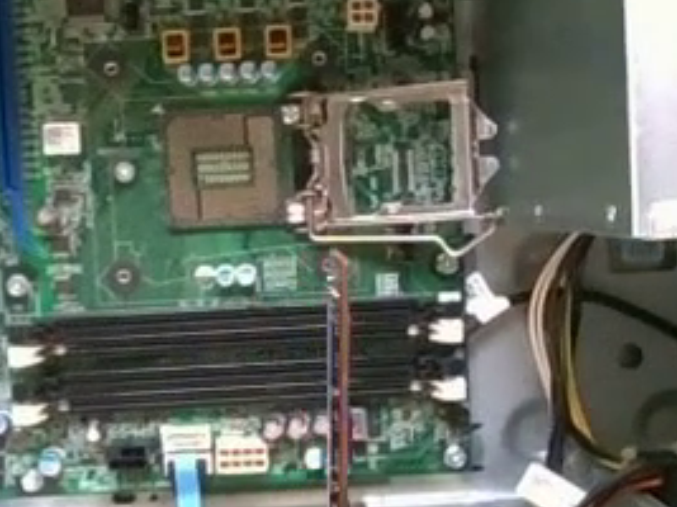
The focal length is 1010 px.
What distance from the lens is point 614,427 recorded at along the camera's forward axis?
0.392m

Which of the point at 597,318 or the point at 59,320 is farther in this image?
the point at 597,318

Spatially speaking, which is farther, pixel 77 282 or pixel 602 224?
pixel 77 282

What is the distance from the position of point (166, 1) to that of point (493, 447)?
0.207 m

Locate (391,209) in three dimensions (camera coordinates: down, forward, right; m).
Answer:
(-0.015, 0.356, 0.018)

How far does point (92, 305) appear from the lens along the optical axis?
36.3cm

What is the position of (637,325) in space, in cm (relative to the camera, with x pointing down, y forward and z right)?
(2.8, 39.0, 11.4)

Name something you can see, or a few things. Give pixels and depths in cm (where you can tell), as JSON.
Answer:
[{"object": "ram", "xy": [335, 394]}, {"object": "open processor socket", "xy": [394, 153], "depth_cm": 36.9}]

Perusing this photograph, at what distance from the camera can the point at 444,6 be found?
1.206 feet

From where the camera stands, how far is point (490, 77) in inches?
14.10

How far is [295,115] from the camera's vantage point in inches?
14.31

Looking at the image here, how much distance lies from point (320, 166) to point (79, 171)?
88mm

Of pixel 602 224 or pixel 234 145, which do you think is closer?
pixel 602 224

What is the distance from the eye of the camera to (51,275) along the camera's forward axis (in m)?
0.361

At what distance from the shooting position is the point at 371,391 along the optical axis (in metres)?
0.368

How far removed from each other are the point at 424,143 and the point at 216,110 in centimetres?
7.7

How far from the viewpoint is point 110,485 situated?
14.48 inches

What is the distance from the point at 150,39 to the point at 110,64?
0.017 m
